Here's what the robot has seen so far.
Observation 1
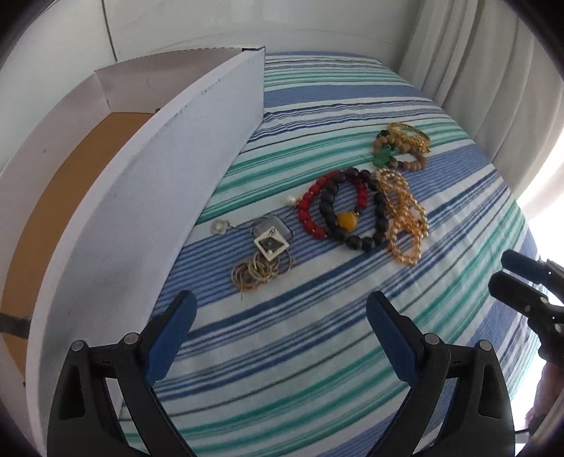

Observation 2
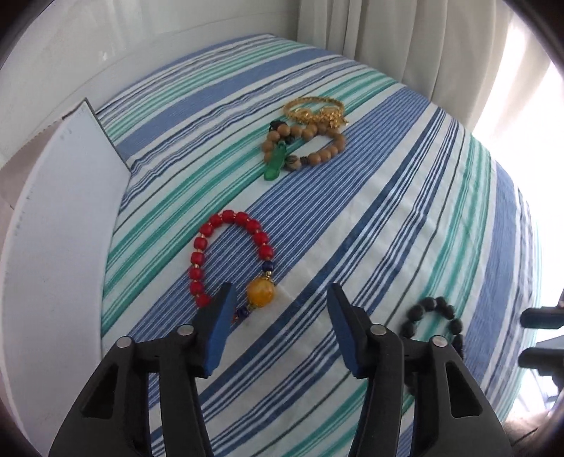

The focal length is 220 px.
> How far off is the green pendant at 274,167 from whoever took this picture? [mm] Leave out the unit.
168
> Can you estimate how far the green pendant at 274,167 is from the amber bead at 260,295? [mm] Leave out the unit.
99
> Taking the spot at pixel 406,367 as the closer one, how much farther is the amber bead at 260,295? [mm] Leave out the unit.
62
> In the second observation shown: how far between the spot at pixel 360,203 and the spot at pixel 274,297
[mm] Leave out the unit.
98
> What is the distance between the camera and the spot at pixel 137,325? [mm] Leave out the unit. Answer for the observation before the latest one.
122
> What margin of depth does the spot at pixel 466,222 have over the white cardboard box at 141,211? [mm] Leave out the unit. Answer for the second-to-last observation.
88
